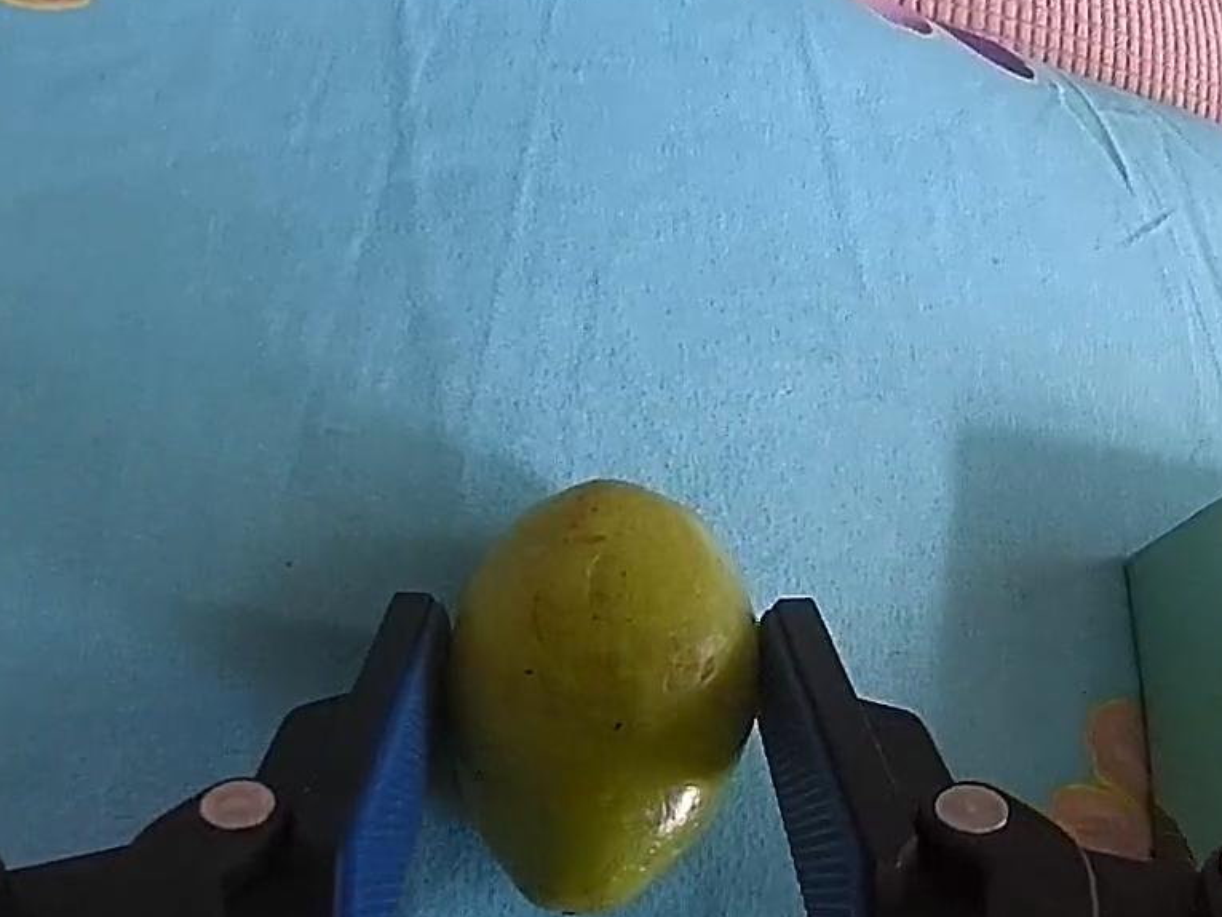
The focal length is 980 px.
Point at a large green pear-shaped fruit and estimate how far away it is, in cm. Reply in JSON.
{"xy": [606, 668], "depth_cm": 10.1}
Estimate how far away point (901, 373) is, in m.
0.171
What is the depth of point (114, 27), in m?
0.162
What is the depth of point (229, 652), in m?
0.117
